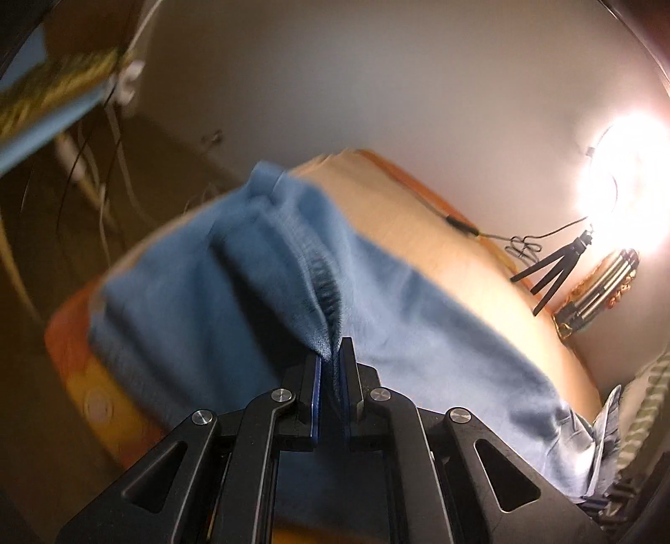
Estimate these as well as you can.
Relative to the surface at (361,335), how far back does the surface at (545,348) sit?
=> 16.6 centimetres
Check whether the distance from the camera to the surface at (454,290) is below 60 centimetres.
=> yes
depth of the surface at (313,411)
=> 7.2 centimetres
